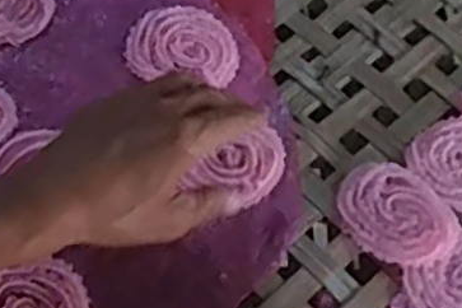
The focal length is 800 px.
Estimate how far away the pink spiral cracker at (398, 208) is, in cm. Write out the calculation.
Endpoints: (354, 169), (442, 258)
True size ≈ 8.4 cm
Size in pixels = √((442 − 354)² + (258 − 169)²) = 125 px
Distance = focal length × true size / size in pixels = 800 × 8.4 / 125 = 53.8 cm
